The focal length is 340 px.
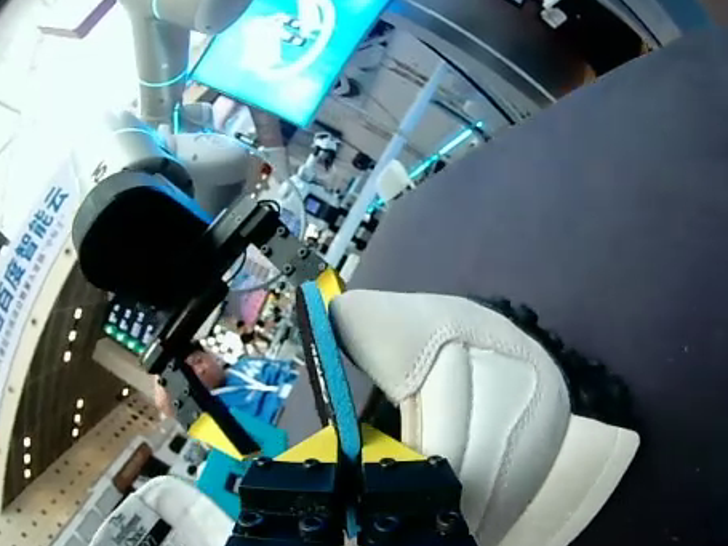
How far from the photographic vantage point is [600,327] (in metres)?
0.139

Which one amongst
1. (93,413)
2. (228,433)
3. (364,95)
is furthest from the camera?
(93,413)

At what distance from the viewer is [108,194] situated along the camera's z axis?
0.442ft

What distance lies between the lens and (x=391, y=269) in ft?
1.972

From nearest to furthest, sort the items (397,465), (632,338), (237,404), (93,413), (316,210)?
1. (397,465)
2. (632,338)
3. (237,404)
4. (316,210)
5. (93,413)

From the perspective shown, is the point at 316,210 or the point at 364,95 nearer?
the point at 316,210

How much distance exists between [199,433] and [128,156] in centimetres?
21.1

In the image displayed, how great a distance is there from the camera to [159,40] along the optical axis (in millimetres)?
336

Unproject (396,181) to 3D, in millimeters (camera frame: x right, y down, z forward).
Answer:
(173, -489, 1767)

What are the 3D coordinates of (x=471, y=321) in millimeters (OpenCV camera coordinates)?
(32, 14, 98)

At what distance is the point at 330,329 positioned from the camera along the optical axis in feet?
0.352

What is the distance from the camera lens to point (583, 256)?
0.175 meters

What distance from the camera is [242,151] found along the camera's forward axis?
0.353 metres

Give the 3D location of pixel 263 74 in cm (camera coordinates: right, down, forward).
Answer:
(-44.0, -90.3, 129.1)

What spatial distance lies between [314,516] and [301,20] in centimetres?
169.5

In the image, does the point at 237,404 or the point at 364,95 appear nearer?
the point at 237,404

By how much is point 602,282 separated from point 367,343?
0.140m

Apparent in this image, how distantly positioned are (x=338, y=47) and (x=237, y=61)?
463mm

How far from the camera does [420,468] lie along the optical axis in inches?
3.09

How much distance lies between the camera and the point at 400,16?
139.4cm

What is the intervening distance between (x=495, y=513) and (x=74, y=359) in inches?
311.33

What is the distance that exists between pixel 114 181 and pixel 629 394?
26.7 cm

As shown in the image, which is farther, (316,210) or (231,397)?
(316,210)
